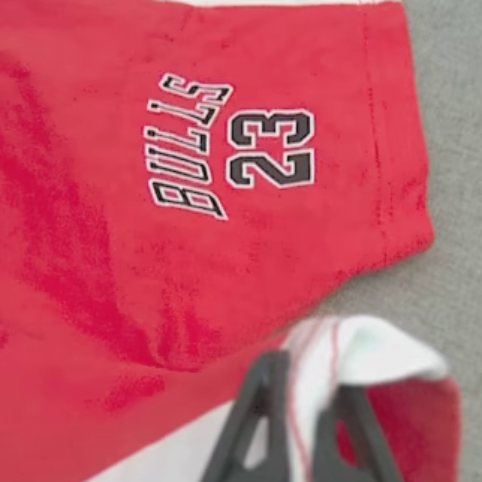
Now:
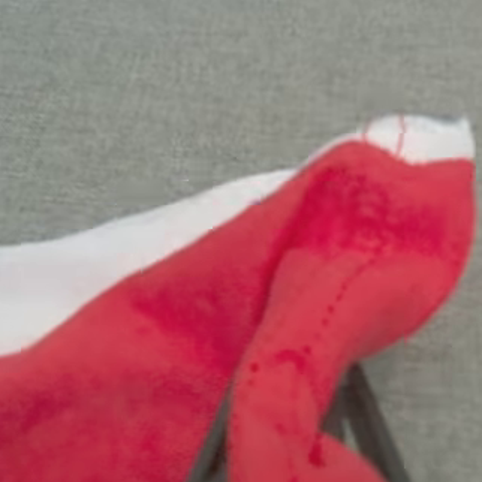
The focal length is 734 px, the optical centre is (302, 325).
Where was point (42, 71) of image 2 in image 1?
out of view
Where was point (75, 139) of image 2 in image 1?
out of view
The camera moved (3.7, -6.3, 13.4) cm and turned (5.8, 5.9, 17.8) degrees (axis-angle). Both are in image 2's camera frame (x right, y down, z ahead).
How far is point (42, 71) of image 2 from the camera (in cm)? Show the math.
Same point in image 1: out of view, so can't triangulate
Estimated depth ≈ 19.5 cm
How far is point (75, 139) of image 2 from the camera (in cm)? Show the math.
Same point in image 1: out of view, so can't triangulate
Estimated depth ≈ 18.2 cm
